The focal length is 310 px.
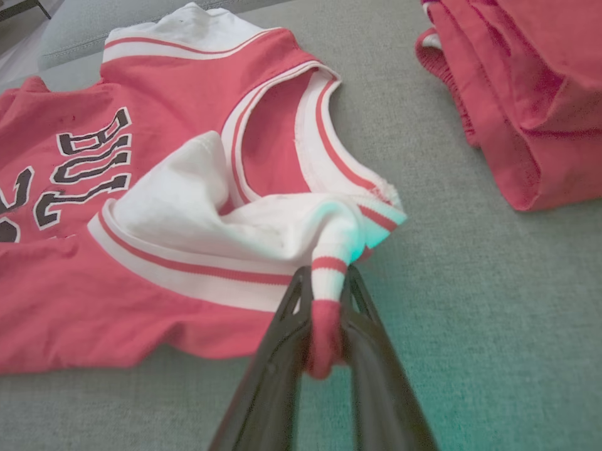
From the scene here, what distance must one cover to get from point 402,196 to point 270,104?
0.10 metres

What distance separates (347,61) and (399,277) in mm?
163

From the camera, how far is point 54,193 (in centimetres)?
19.3

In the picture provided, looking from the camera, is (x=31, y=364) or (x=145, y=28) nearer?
(x=31, y=364)

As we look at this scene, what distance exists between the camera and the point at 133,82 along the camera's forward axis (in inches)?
9.31

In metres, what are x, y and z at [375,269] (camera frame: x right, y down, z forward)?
(0.034, 0.020, 0.137)

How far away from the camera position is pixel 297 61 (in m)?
0.21

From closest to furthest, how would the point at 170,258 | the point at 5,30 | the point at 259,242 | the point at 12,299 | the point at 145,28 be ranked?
1. the point at 259,242
2. the point at 170,258
3. the point at 12,299
4. the point at 145,28
5. the point at 5,30

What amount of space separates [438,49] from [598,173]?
3.93 inches

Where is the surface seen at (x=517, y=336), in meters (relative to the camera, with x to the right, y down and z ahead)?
(0.085, 0.044, 0.112)

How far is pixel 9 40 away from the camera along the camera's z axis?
1.76m

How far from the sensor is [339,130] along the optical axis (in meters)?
0.18

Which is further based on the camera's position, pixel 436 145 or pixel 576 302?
pixel 436 145

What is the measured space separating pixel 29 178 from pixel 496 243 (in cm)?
27.6

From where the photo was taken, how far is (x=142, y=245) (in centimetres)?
13.2

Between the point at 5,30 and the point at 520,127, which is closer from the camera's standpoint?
the point at 520,127

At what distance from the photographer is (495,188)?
14.4 cm

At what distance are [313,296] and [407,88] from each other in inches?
6.35

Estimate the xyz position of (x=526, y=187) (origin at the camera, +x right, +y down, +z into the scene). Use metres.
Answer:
(0.100, -0.017, 0.130)

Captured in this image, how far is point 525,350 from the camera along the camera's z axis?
0.11m

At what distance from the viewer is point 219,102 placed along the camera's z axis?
0.680 ft

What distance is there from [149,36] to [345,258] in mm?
262

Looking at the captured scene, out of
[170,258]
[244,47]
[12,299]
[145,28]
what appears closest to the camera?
[170,258]
